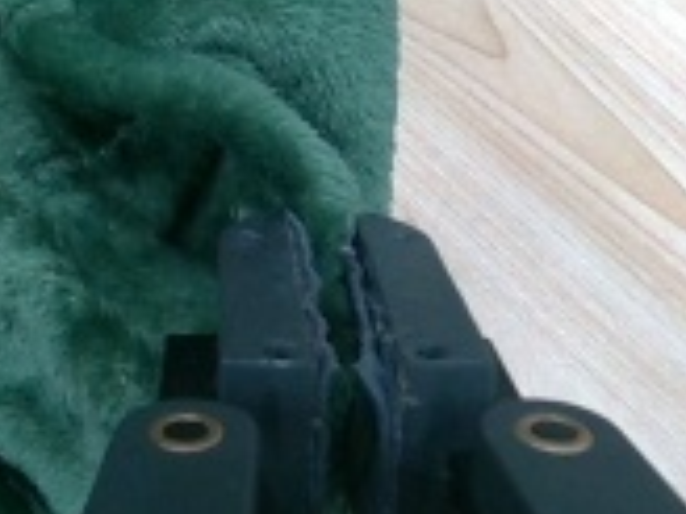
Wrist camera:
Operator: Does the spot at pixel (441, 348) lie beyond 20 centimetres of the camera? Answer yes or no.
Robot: No.
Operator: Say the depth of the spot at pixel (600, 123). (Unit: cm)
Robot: 22.9
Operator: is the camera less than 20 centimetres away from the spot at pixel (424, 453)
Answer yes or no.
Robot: Yes.
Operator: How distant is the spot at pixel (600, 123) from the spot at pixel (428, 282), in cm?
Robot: 15.4
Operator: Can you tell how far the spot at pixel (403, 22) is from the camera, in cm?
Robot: 23.4
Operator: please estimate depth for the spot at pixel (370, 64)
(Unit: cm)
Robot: 11.1
